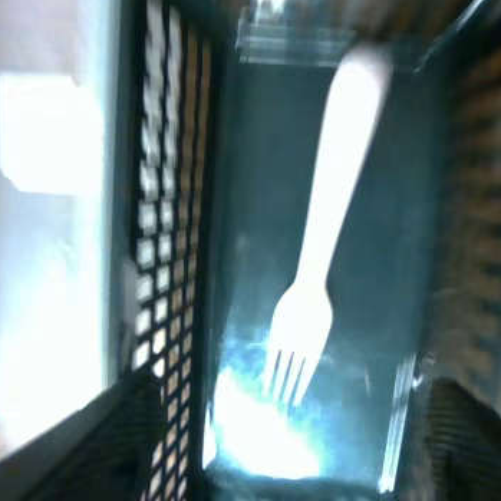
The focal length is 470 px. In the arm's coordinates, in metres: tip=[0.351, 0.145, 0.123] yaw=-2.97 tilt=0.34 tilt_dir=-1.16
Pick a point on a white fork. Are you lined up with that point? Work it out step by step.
White fork: pixel (303, 315)
Going straight down, the gripper lands at: (315, 286)
Error right in the picture ~ -0.006 m
Error up in the picture ~ -0.014 m
Picture right, in the arm's axes = (cos(yaw), sin(yaw)) = (cos(-2.97), sin(-2.97)) = (-0.985, -0.171)
Picture up, in the arm's axes = (-sin(yaw), cos(yaw)) = (0.171, -0.985)
Move = error right * picture right + error up * picture up = -0.006 * (-0.985, -0.171) + (-0.014) * (0.171, -0.985) = (0.004, 0.015) m
Target = tip + move = (0.351, 0.145) + (0.004, 0.015) = (0.355, 0.160) m
Distance to move = sqrt(0.004**2 + 0.015**2) = 0.016 m
Lined up (within 0.02 m)? 0.016 < 0.02, so yes
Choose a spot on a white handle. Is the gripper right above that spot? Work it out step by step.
White handle: pixel (358, 91)
Going straight down, the gripper lands at: (315, 286)
Error right in the picture ~ 0.019 m
Error up in the picture ~ 0.090 m
Picture right, in the arm's axes = (cos(yaw), sin(yaw)) = (cos(-2.97), sin(-2.97)) = (-0.985, -0.171)
Picture up, in the arm's axes = (-sin(yaw), cos(yaw)) = (0.171, -0.985)
Move = error right * picture right + error up * picture up = 0.019 * (-0.985, -0.171) + 0.090 * (0.171, -0.985) = (-0.003, -0.092) m
Target = tip + move = (0.351, 0.145) + (-0.003, -0.092) = (0.348, 0.053) m
Distance to move = sqrt((-0.003)**2 + (-0.092)**2) = 0.092 m
Lined up (within 0.02 m)? 0.092 >= 0.02, so no
